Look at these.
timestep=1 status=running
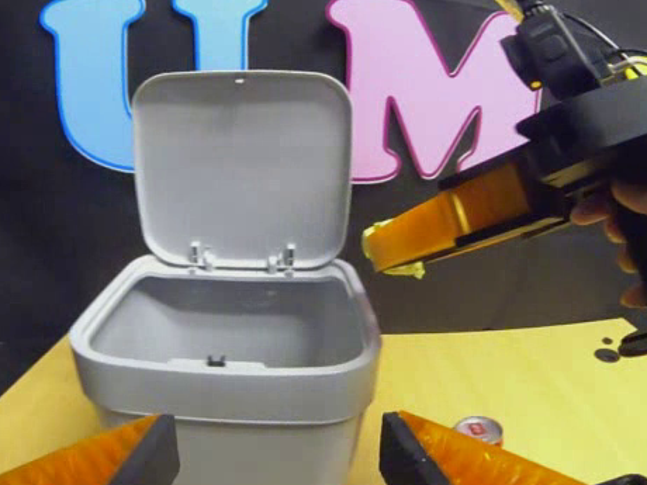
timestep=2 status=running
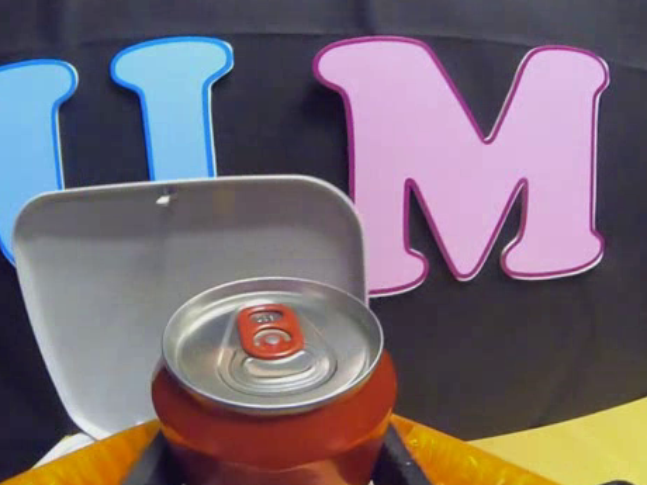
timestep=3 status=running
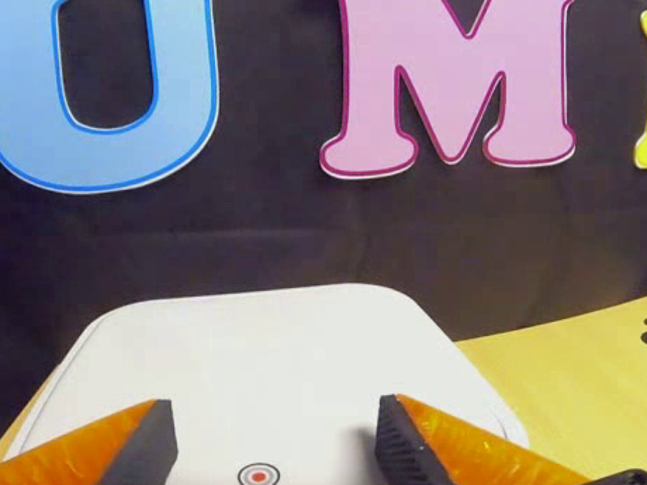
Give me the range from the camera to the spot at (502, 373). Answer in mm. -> 617mm.
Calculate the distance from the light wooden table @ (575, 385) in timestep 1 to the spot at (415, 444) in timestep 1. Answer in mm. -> 691mm.
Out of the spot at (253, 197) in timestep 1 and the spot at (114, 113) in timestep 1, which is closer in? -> The spot at (253, 197) in timestep 1.
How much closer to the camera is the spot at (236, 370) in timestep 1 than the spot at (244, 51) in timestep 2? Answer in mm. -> 162mm.
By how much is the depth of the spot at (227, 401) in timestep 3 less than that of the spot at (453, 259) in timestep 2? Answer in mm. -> 303mm.
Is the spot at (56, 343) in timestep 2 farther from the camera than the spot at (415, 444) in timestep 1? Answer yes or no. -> Yes.
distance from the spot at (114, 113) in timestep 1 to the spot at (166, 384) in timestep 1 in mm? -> 486mm.
